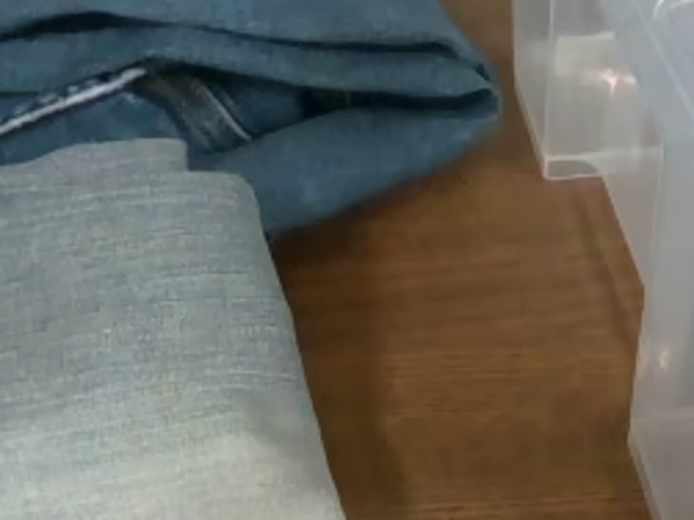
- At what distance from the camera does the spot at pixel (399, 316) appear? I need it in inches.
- 11 in
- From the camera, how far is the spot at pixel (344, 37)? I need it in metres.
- 0.29 m
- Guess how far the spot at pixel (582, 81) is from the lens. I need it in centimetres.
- 29 cm
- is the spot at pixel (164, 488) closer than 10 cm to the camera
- No
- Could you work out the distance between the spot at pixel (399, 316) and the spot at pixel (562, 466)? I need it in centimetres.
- 7 cm
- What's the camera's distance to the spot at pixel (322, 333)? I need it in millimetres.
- 273 mm
